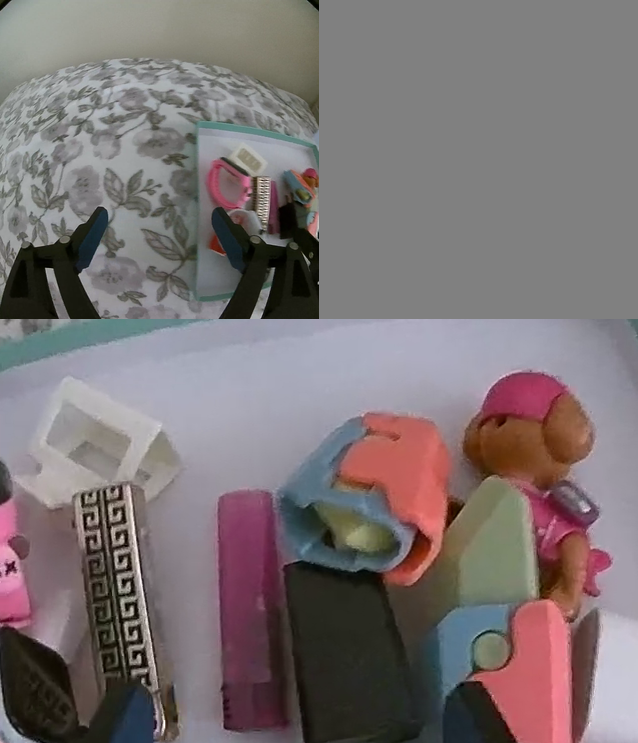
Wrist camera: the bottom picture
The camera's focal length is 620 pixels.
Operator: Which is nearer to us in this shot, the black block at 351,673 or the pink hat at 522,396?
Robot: black block
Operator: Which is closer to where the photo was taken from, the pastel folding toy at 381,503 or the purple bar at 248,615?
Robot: pastel folding toy
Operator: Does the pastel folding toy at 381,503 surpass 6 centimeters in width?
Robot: no
